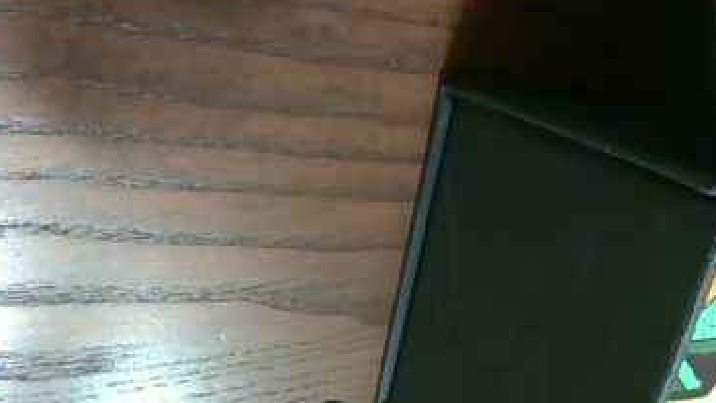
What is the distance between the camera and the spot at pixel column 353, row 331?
18 cm
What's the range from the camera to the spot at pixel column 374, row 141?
16 cm
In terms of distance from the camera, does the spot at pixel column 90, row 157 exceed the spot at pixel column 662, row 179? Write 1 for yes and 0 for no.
1
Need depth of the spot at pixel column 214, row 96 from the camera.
14 cm
